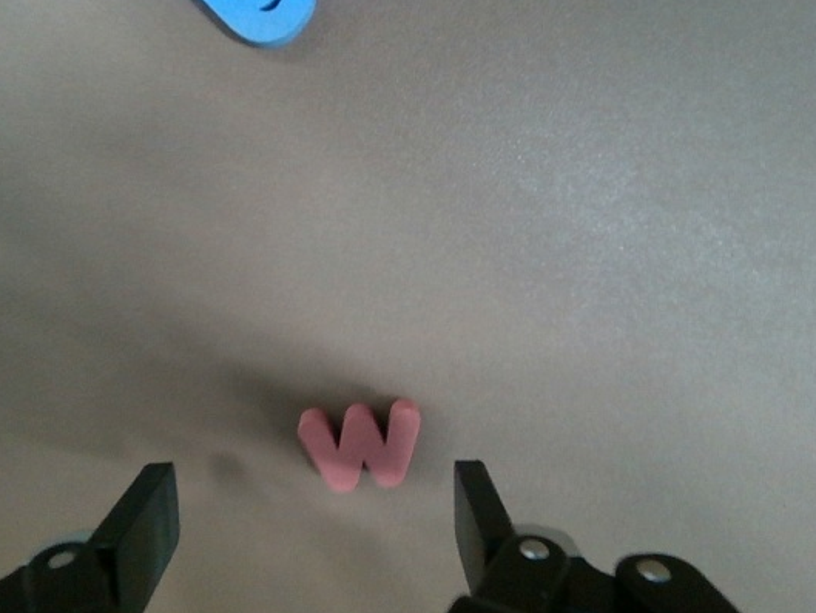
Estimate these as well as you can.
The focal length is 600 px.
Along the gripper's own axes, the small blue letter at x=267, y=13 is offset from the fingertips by 13mm to the left, 126mm up and 11mm forward.
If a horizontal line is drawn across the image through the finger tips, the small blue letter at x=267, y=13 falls above it.
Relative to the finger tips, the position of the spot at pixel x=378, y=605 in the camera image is lower.
